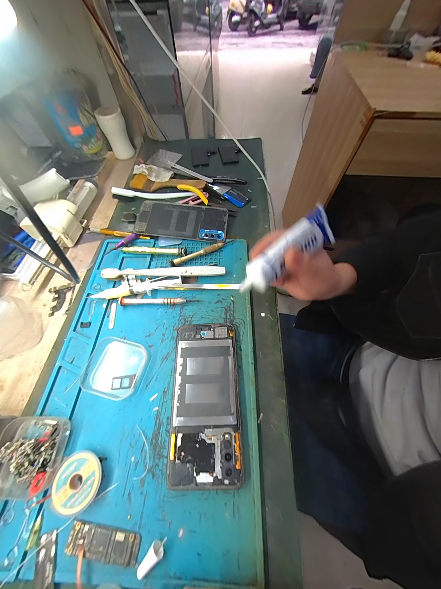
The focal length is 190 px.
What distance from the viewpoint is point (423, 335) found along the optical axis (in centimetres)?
24.9

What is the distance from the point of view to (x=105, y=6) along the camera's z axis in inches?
12.63

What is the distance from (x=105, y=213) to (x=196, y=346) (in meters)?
0.327

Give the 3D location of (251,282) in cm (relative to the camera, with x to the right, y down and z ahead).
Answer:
(3.1, -1.2, 18.9)

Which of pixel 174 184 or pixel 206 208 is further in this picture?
pixel 174 184

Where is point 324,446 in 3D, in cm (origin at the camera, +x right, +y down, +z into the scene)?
(19.7, 28.8, 35.7)

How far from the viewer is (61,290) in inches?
11.50

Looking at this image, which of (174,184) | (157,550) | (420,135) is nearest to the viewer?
(157,550)

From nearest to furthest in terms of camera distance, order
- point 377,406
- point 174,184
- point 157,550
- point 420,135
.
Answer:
point 157,550 → point 377,406 → point 174,184 → point 420,135

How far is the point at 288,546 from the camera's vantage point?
0.541 ft

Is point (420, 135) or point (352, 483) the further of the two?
point (420, 135)

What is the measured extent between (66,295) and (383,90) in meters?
0.940

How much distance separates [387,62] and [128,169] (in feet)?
2.933

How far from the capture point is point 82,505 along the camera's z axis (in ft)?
0.556

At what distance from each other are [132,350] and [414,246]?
42.6 centimetres

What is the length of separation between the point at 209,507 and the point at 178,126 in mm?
1289

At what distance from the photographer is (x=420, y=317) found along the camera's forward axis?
0.825ft

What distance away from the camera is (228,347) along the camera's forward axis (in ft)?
0.772

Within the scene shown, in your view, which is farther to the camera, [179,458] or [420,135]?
[420,135]

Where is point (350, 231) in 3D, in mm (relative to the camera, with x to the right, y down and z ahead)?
(872, -419, 1263)

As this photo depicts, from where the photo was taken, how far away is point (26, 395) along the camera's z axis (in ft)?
0.747

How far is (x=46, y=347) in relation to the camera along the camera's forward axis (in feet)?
0.835

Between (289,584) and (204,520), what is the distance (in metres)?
0.080
